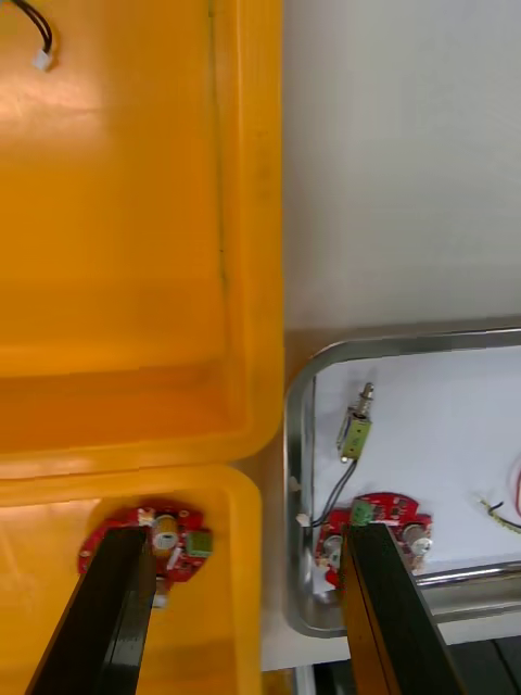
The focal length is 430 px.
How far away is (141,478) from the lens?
203mm

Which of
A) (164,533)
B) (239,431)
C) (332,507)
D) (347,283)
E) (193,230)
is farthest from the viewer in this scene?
(332,507)

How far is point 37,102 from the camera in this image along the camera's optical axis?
0.19 metres

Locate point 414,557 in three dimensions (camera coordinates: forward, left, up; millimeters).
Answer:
(327, -127, -171)

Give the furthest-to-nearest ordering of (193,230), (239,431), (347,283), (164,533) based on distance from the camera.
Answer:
(164,533) → (347,283) → (193,230) → (239,431)

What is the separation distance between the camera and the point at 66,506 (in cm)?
28.4

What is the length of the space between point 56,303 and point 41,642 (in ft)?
0.94

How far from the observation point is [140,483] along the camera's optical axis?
0.671 ft

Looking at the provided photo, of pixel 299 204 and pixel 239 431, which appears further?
pixel 299 204

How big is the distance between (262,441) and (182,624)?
24.5cm

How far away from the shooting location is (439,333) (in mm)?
234

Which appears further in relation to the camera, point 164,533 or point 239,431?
point 164,533

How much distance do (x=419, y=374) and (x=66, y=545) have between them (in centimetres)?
27.0

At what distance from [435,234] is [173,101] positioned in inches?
6.19

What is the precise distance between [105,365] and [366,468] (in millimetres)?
191

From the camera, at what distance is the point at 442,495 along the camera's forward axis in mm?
321

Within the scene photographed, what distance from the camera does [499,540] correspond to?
0.35 metres

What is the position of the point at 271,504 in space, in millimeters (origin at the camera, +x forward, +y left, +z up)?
(306, -16, -120)

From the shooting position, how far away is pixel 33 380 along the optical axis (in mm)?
245

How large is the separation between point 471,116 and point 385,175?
5.2 cm

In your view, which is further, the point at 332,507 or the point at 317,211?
the point at 332,507

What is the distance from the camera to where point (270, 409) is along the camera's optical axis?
194 mm

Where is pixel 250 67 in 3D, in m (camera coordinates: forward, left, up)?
(0.141, 0.000, 0.090)
